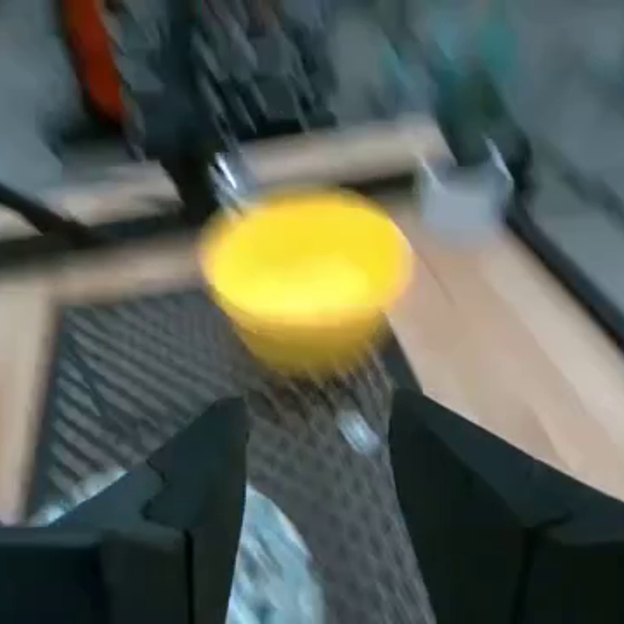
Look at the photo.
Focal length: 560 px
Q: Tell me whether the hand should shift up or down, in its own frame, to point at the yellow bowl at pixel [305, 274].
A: down
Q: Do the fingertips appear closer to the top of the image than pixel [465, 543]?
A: yes
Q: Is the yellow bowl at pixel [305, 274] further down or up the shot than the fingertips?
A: up
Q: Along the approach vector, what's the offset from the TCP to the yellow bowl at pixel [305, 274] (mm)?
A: about 218 mm
